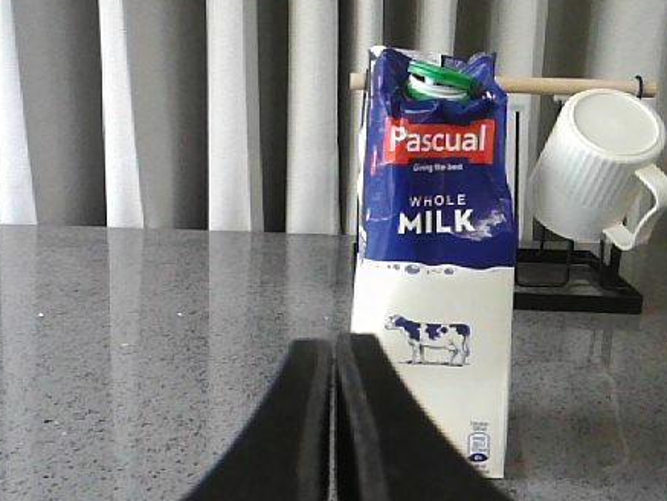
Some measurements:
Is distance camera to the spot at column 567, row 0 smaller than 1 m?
Yes.
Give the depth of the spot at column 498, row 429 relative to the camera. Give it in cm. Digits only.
35.9
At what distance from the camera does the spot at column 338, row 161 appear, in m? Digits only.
0.770
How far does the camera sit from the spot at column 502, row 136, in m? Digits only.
0.329
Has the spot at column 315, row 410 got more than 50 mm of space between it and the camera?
Yes.
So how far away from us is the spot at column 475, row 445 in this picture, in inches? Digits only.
14.2
